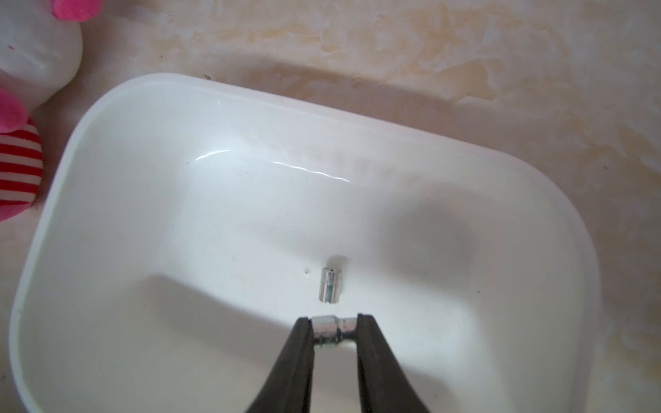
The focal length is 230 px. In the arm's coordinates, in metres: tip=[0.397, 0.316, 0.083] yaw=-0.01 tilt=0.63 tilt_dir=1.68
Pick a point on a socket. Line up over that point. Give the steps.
Socket: at (327, 329)
Going straight down, the gripper lands at: (334, 334)
Error right in the image ≈ -0.002 m
Error up in the image ≈ 0.003 m
Image right, in the arm's axes = (cos(yaw), sin(yaw)) = (cos(-0.01), sin(-0.01)) = (1.000, -0.010)
Image up, in the arm's axes = (-sin(yaw), cos(yaw)) = (0.010, 1.000)
Move = error right × image right + error up × image up = -0.002 × (1.000, -0.010) + 0.003 × (0.010, 1.000) = (-0.002, 0.003) m
Target = tip + move = (0.397, 0.316) + (-0.002, 0.003) = (0.395, 0.319) m
Distance to move = √((-0.002)² + 0.003²) = 0.004 m
Lined up before the move (within 0.02 m)? 0.004 < 0.02, so yes
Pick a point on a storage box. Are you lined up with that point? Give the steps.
Storage box: at (150, 107)
Going straight down, the gripper lands at: (334, 334)
Error right in the image ≈ -0.107 m
Error up in the image ≈ 0.106 m
Image right, in the arm's axes = (cos(yaw), sin(yaw)) = (cos(-0.01), sin(-0.01)) = (1.000, -0.010)
Image up, in the arm's axes = (-sin(yaw), cos(yaw)) = (0.010, 1.000)
Move = error right × image right + error up × image up = -0.107 × (1.000, -0.010) + 0.106 × (0.010, 1.000) = (-0.106, 0.107) m
Target = tip + move = (0.397, 0.316) + (-0.106, 0.107) = (0.291, 0.423) m
Distance to move = √((-0.106)² + 0.107²) = 0.151 m
Lined up (within 0.02 m)? 0.151 ≥ 0.02, so no
